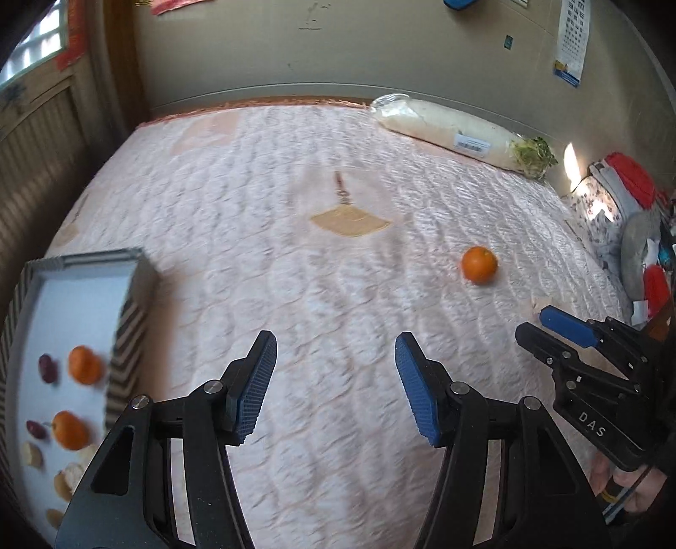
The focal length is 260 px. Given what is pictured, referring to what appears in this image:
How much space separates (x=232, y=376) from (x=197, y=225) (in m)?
0.19

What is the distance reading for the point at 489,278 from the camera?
20.2 centimetres

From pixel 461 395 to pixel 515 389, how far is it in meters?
0.15

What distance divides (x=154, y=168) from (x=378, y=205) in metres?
0.31

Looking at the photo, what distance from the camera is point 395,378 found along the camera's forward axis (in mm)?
165

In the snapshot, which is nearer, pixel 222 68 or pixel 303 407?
pixel 303 407

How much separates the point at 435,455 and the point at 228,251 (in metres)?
0.23

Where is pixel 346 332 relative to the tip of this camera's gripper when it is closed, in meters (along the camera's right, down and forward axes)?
(0.008, 0.005, 0.051)

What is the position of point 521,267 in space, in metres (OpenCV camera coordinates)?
(0.204, -0.010, 0.232)

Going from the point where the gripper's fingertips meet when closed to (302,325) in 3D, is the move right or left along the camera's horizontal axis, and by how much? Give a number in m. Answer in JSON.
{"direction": "left", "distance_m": 0.023}

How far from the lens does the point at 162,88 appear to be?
0.45 m

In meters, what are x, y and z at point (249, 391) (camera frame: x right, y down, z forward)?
(-0.029, 0.039, 0.078)

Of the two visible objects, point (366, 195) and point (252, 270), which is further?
point (366, 195)

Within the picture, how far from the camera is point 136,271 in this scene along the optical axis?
152 millimetres

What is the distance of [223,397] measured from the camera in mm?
72

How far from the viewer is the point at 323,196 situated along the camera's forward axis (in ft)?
0.86

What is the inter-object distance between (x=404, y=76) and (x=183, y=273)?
70.6 cm

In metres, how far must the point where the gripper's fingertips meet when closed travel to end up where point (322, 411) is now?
0.06

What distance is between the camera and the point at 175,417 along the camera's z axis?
0.06m

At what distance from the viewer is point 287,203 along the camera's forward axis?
25.1 cm

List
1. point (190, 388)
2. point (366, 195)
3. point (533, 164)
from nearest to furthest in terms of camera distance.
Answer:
point (190, 388) < point (366, 195) < point (533, 164)

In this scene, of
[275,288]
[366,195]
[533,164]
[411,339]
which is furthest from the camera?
[533,164]

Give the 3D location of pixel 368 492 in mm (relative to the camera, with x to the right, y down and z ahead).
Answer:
(21, 135, 120)

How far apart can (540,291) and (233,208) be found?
1.097 feet

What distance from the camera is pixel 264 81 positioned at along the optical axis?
514 mm

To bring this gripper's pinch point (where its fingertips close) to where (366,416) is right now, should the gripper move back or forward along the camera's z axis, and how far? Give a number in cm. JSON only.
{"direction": "forward", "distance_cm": 1.9}
